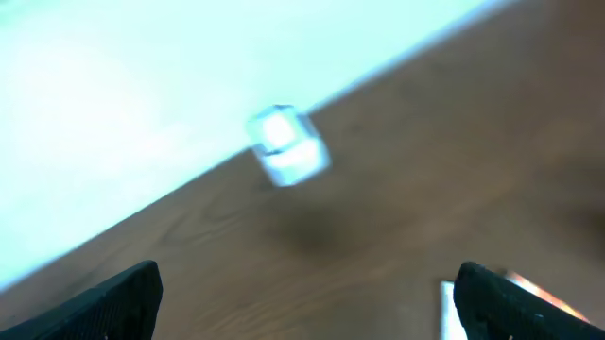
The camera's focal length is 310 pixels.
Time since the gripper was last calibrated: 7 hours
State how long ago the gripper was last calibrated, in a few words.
7 hours ago

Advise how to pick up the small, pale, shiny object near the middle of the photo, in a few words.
Grip its sides gently.

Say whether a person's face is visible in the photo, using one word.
No

Is the separation between the point seen at 286,155 and the camera under 30 cm? (Y/N)
N.

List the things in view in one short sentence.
A small pale shiny object sits on a dark brown surface beside a pale bluish-white area, with two black gripper fingers and a partly hidden white and orange item at the bottom.

